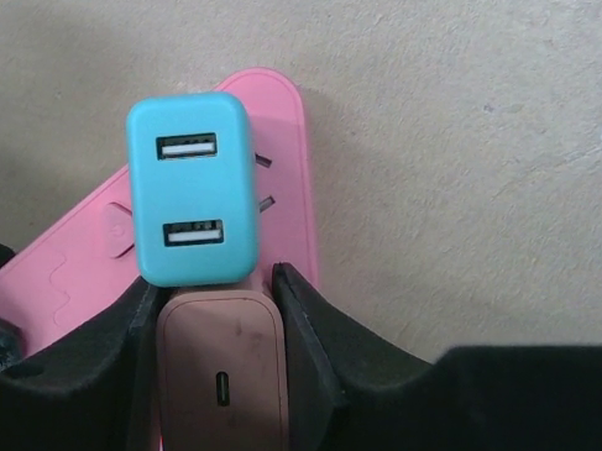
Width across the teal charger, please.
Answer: approximately 2.5cm
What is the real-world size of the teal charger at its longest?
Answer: approximately 3.9cm
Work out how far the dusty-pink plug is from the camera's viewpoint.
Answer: approximately 11.3cm
